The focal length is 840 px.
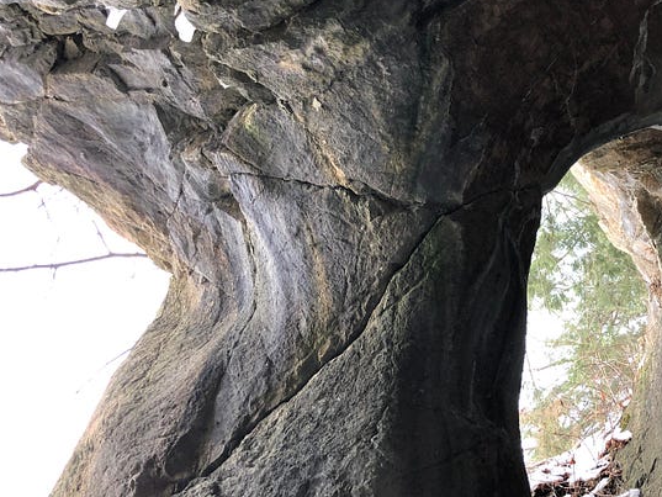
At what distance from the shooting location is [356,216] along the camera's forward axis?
343 centimetres

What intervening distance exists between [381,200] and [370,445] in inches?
38.4

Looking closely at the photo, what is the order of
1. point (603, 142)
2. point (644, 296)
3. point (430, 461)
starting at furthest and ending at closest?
point (644, 296), point (603, 142), point (430, 461)

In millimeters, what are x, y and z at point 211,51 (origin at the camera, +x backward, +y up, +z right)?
(-3350, 788, -476)

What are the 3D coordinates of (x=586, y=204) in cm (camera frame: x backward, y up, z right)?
(-861, 46, 268)

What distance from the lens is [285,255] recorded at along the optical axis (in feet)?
11.9

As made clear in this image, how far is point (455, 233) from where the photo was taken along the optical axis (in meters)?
3.40

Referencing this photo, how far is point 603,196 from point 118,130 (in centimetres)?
398

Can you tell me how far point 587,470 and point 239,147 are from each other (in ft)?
11.1

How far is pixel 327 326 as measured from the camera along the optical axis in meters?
3.44

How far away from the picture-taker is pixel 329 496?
3000 mm

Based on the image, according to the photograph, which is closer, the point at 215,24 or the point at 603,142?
the point at 215,24

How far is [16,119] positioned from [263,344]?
1.82 metres

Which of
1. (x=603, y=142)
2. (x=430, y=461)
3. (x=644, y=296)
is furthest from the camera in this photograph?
(x=644, y=296)

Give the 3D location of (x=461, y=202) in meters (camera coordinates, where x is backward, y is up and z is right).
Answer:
(-3.44, 0.19, 0.54)

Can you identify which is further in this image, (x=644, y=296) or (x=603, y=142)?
(x=644, y=296)

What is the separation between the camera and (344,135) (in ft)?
11.0

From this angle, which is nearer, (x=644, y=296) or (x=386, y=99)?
(x=386, y=99)

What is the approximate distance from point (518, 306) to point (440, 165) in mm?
742

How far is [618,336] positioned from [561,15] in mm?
6040

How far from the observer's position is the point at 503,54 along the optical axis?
339 cm

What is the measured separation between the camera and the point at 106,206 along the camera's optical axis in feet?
15.4

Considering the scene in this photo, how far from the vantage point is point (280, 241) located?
11.9 ft
